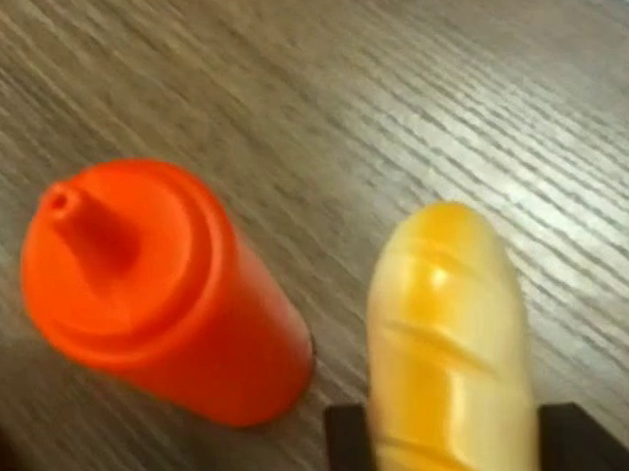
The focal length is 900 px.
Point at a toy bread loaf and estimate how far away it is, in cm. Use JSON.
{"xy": [451, 406], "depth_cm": 15.0}
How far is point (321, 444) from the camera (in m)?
0.223
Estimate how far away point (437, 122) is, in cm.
23.0
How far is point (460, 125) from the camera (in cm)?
22.9
